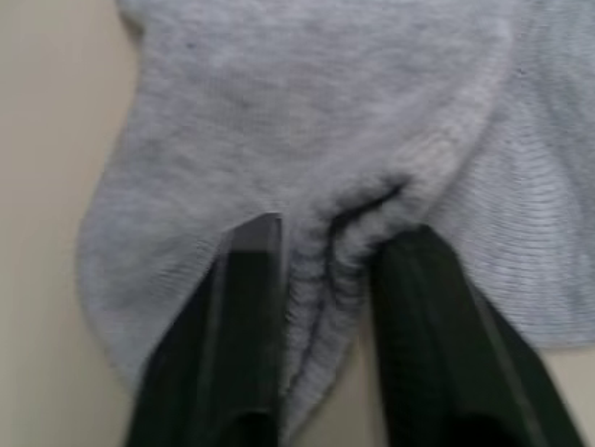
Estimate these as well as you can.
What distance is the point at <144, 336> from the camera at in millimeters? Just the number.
104
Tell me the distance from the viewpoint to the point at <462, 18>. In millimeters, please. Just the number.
100
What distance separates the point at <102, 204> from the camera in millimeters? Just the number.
115
